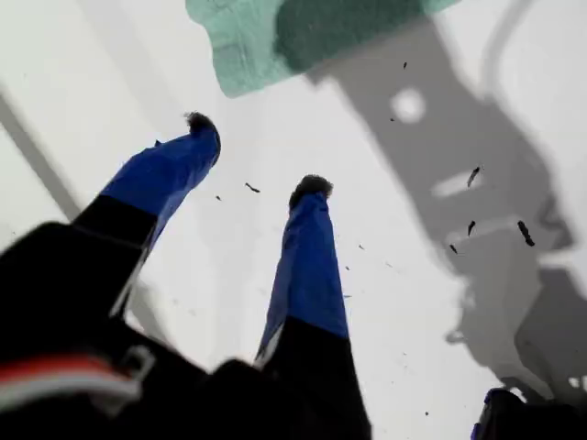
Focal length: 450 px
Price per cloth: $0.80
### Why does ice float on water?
Ice floats because it is less dense than liquid water.

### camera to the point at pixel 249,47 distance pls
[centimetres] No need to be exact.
23

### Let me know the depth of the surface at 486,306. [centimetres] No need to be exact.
27

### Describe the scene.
Two gripper fingers wrapped in blue, with dark worn tips, reach over a white surface. A pale green, fabric-like item lies at the top edge, and small black bits are scattered around. Grey shadows fall across the right side.

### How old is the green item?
Can't tell from the photo.

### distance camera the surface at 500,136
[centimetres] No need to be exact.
21

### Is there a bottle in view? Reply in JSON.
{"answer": "no"}

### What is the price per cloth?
$0.80

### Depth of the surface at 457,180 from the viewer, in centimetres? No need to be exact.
23

